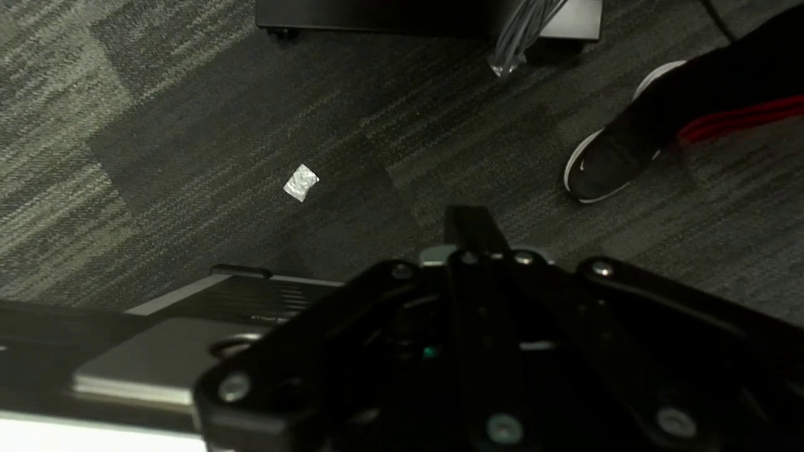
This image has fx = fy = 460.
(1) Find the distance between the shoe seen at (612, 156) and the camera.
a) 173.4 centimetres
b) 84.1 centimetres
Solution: b
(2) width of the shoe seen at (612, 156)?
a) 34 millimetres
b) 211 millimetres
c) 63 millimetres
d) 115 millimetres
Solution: d
